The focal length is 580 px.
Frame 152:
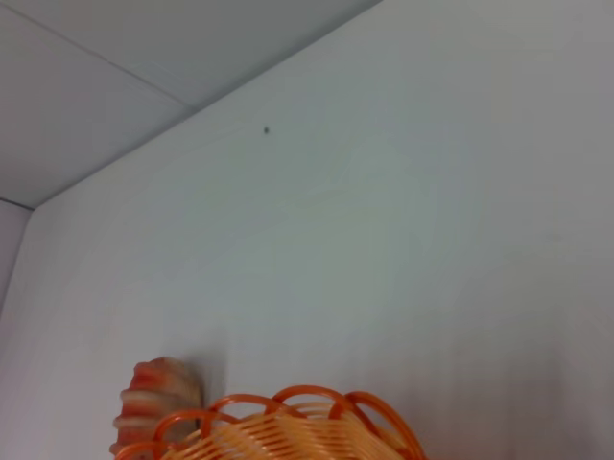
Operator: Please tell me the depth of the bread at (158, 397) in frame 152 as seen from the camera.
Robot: Around 352 millimeters
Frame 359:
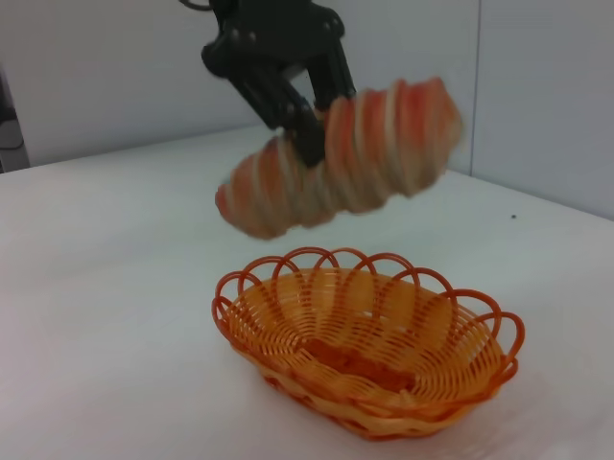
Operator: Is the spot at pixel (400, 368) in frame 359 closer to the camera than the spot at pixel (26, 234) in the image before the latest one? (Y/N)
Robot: Y
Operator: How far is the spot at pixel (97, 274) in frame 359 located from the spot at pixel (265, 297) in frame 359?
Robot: Around 205 millimeters
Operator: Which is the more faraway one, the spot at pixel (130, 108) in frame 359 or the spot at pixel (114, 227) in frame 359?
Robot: The spot at pixel (130, 108) in frame 359
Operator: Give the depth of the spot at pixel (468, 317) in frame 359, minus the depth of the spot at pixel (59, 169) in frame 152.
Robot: -376 millimeters
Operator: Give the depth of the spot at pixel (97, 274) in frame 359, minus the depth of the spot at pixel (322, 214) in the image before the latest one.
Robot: 135 millimeters
